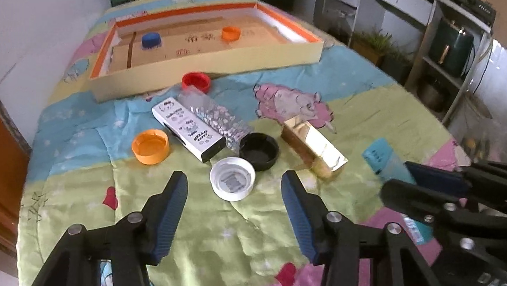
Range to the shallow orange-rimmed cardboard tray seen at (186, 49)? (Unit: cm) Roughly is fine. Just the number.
29
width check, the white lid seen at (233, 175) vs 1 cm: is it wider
yes
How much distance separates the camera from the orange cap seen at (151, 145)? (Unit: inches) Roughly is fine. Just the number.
6
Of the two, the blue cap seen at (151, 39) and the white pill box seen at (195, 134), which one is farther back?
blue cap
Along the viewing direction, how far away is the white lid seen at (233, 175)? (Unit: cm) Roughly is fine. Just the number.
15
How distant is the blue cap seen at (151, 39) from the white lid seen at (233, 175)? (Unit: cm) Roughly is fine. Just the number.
25
